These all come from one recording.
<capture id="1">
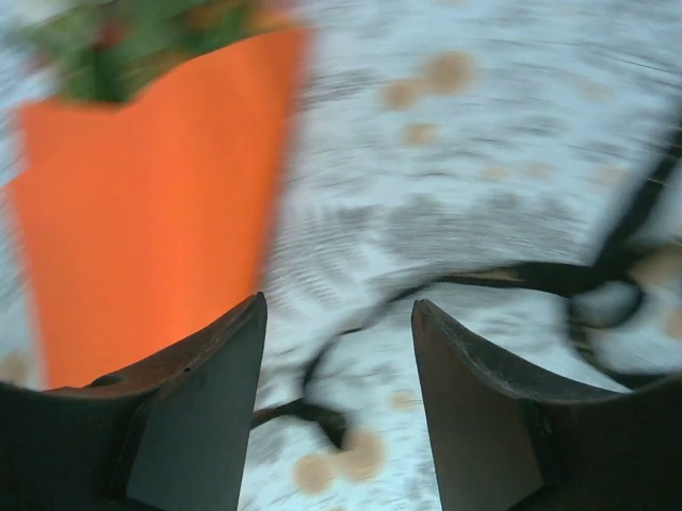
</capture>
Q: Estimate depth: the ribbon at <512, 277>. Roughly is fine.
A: The ribbon at <512, 277> is at a depth of 300 mm.
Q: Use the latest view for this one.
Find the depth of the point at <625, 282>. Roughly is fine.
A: The image puts the point at <625, 282> at a depth of 279 mm.
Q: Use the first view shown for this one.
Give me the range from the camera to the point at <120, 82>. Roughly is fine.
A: The camera's distance to the point at <120, 82> comes out to 370 mm.
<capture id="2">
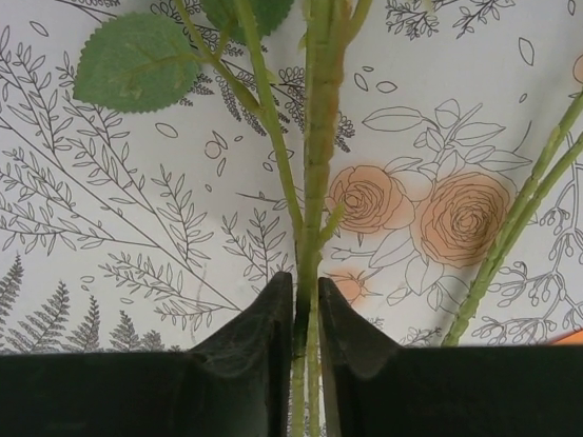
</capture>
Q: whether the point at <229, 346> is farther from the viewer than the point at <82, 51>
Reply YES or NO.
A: NO
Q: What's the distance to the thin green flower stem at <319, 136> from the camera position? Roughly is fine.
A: The thin green flower stem at <319, 136> has a depth from the camera of 138 mm.
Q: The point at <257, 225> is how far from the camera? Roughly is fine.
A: In camera coordinates, the point at <257, 225> has a depth of 156 mm.
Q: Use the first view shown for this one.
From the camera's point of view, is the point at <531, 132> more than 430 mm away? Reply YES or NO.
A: NO
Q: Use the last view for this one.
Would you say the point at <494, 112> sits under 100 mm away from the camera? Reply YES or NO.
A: NO
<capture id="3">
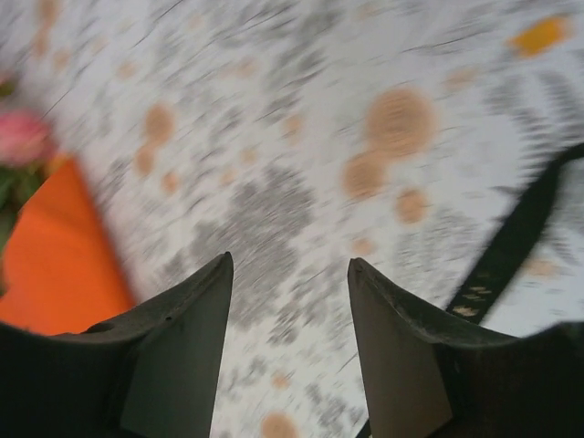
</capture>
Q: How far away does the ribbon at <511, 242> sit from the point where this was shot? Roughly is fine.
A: The ribbon at <511, 242> lies at roughly 217 mm from the camera.
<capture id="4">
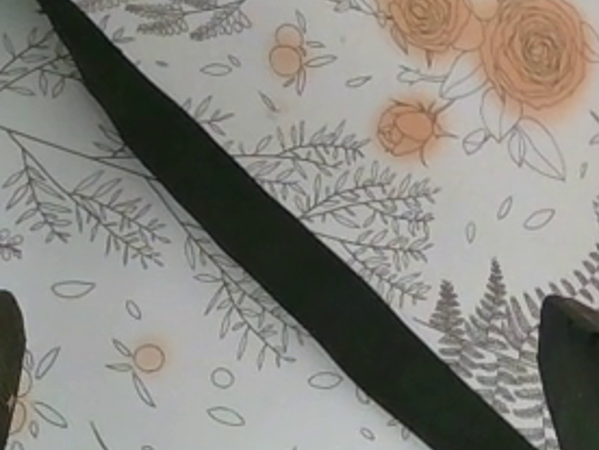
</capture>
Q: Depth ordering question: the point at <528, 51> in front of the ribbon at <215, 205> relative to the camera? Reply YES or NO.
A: NO
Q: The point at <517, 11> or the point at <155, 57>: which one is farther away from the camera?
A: Comparing the point at <517, 11> with the point at <155, 57>, the object at greater depth is the point at <517, 11>.
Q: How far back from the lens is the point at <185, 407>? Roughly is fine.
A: The depth of the point at <185, 407> is 246 mm.
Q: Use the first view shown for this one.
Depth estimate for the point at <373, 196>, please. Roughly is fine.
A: The camera's distance to the point at <373, 196> comes out to 338 mm.
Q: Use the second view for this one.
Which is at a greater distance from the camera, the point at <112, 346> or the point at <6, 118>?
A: Between the point at <112, 346> and the point at <6, 118>, the more distant from the lens is the point at <112, 346>.
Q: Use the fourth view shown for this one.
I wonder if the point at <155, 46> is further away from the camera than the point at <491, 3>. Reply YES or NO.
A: NO
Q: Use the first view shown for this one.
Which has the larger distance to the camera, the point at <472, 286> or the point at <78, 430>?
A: Between the point at <78, 430> and the point at <472, 286>, the one that lies farther from the camera is the point at <472, 286>.
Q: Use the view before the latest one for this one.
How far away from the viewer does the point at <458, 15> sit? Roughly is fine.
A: The point at <458, 15> appears at a camera distance of 213 mm.
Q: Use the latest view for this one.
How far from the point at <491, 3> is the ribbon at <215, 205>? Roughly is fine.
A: Measured in 3D, the distance from the ribbon at <215, 205> to the point at <491, 3> is 117 mm.
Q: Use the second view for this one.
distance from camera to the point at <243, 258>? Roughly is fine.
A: The point at <243, 258> has a depth from the camera of 160 mm.
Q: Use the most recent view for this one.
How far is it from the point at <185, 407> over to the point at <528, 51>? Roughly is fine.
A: The actual distance between the point at <185, 407> and the point at <528, 51> is close to 163 mm.
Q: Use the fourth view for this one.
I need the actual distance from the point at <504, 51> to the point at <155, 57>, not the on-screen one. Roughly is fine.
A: The distance of the point at <504, 51> from the point at <155, 57> is about 118 mm.
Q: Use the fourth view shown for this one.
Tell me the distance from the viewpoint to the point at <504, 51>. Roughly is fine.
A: The point at <504, 51> sits 286 mm from the camera.
